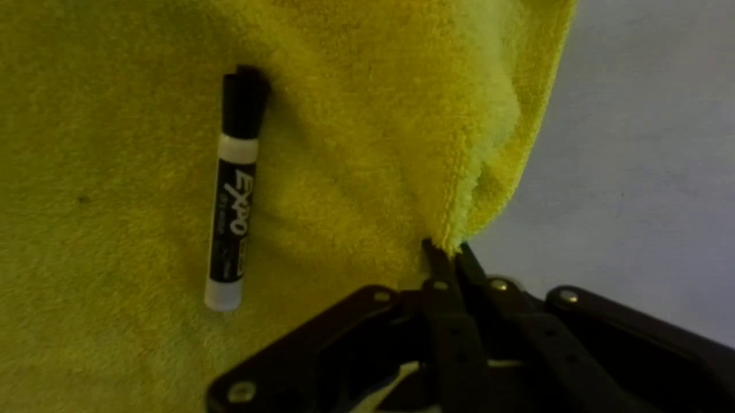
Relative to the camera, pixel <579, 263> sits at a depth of 0.254 metres.
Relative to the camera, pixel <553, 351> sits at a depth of 0.091 metres.
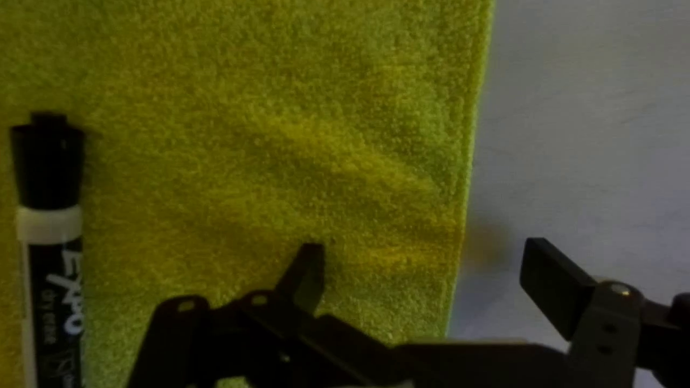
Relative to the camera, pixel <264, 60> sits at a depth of 0.130 metres.
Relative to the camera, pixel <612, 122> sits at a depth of 0.153 metres.
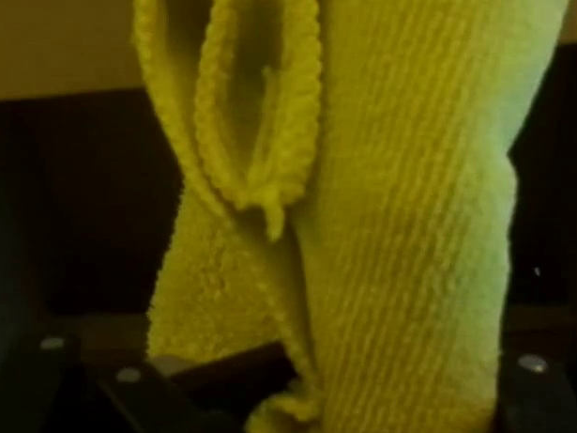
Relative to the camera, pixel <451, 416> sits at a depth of 0.106 metres.
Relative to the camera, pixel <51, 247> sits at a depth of 0.642 metres.
